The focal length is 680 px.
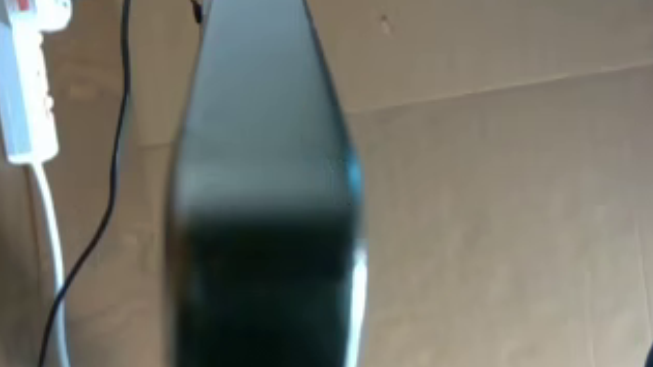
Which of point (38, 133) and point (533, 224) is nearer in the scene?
point (38, 133)

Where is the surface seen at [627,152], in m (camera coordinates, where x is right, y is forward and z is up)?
(0.400, 0.960, 0.042)

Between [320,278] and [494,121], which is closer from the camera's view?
[320,278]

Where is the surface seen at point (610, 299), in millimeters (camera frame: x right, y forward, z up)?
(380, 963, -157)

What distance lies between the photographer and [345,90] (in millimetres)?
947

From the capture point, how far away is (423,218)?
0.96m

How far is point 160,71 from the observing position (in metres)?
0.94

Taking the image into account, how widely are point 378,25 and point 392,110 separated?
0.389ft

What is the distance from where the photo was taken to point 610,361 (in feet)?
3.16

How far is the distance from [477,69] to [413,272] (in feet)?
0.96

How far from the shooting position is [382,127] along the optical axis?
95.1cm

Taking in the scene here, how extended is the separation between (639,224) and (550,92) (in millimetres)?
215

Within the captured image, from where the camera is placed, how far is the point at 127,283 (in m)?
0.80

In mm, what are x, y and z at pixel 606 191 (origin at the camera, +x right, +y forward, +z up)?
(374, 961, -11)

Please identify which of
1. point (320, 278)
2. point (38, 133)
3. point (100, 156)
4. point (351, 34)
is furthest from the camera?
point (351, 34)

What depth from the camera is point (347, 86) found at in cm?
94.7

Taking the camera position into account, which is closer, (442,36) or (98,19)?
(98,19)

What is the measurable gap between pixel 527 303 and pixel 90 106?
636 millimetres

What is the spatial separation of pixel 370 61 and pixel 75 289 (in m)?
0.52

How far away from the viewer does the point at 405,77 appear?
94.8 cm

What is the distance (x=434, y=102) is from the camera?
951mm

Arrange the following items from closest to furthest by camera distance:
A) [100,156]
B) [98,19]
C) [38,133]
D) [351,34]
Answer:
[38,133] < [100,156] < [98,19] < [351,34]

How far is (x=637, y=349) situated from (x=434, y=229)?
0.31 m
